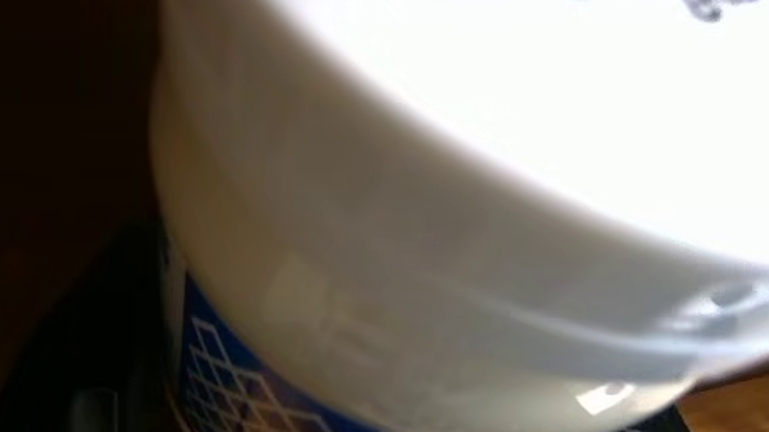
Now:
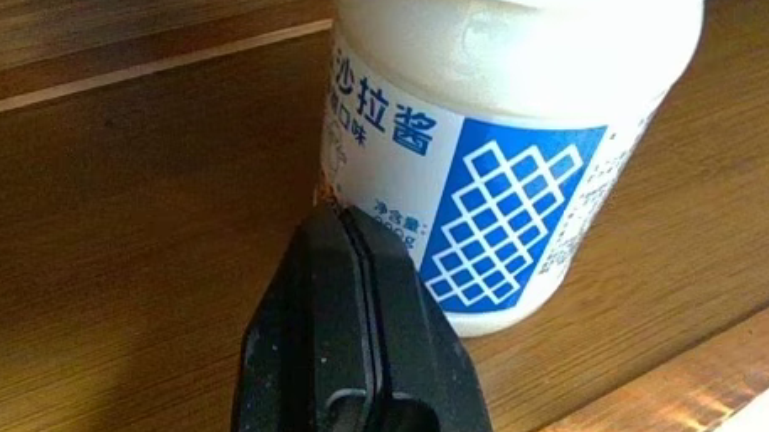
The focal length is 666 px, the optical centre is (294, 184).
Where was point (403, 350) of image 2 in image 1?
on the gripper
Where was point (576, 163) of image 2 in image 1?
moved
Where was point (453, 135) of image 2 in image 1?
moved
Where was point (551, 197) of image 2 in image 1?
moved
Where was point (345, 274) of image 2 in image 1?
on the gripper
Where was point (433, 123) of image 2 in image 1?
moved
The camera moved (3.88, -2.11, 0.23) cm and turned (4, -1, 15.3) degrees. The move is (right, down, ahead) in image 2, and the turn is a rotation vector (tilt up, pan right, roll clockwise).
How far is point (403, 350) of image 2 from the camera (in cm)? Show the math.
Match in image 1: it moves with the camera, so can't triangulate
Estimated depth ≈ 7.4 cm
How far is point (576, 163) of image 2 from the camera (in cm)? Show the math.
Match in image 1: it moved, so can't triangulate
Estimated depth ≈ 10.2 cm
